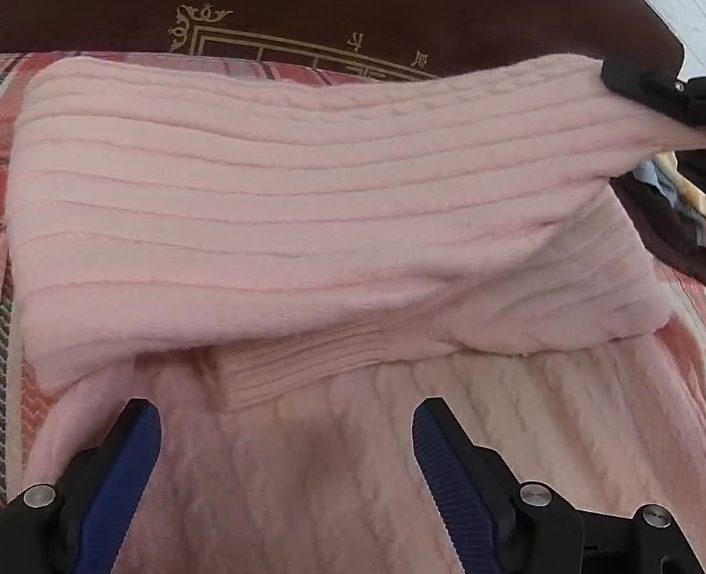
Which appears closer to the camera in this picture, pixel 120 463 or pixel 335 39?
pixel 120 463

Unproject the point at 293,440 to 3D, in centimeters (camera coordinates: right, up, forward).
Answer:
(-1.8, -4.8, 13.6)

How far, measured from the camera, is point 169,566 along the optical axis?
0.096 m

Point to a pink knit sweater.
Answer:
(300, 226)

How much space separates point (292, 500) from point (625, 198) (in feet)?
1.427

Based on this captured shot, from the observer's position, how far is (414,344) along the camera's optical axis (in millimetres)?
176

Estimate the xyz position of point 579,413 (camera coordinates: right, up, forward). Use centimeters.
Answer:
(10.8, -5.8, 18.7)

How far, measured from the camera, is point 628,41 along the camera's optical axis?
46.1cm

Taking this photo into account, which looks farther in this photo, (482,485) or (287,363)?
(287,363)

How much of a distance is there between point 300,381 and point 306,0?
0.333 meters

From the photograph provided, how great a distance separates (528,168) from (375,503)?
13.3cm

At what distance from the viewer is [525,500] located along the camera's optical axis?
7.5 cm

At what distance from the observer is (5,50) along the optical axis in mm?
254

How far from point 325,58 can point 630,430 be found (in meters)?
0.377

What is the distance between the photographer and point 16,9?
0.770 ft

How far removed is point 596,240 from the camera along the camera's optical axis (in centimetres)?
27.0

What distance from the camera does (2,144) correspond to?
0.577 feet

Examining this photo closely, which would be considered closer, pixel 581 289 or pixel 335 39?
pixel 581 289
